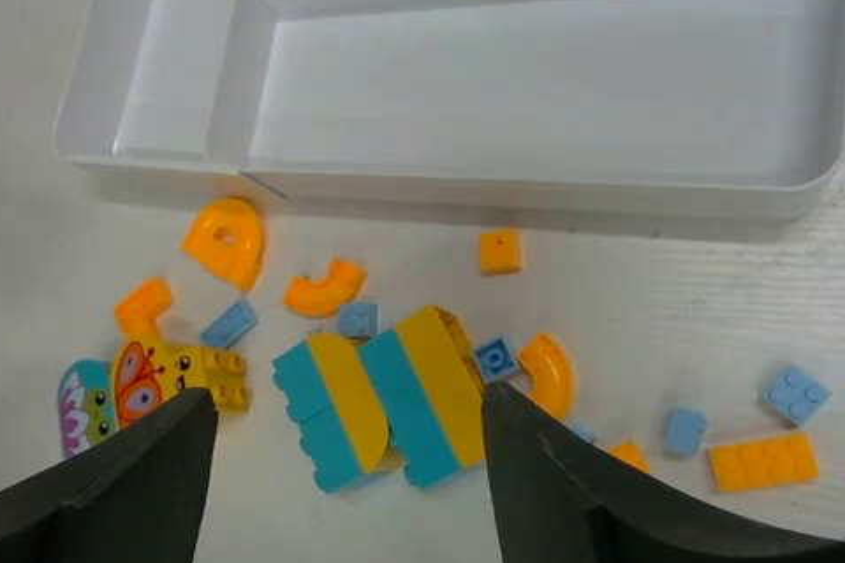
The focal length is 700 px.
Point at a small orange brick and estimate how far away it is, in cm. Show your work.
Pixel: (777, 461)
Edge pixels: (759, 440), (768, 487)
Span in the image = √((768 − 759)² + (487 − 440)²) = 48 px
Physical span ≈ 1.6 cm
Distance from the camera = focal length × physical span / span in the image = 700 × 1.6 / 48 = 23.3 cm
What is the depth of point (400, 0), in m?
0.34
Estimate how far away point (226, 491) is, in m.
0.34
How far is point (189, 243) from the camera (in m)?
0.37
